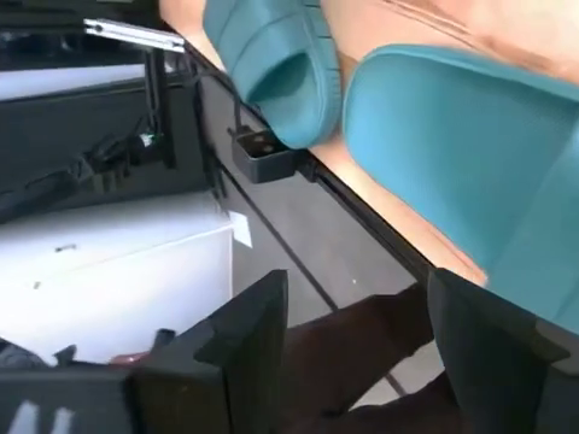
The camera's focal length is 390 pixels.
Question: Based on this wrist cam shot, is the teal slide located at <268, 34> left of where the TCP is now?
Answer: Yes

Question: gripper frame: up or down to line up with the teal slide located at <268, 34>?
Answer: Up

